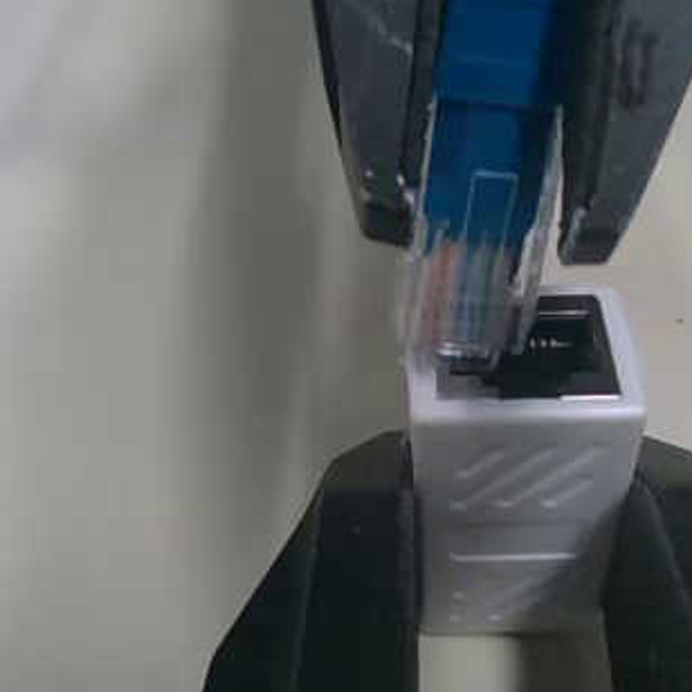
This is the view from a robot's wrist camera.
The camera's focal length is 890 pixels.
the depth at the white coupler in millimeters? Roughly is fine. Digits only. 80
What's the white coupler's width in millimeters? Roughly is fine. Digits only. 20
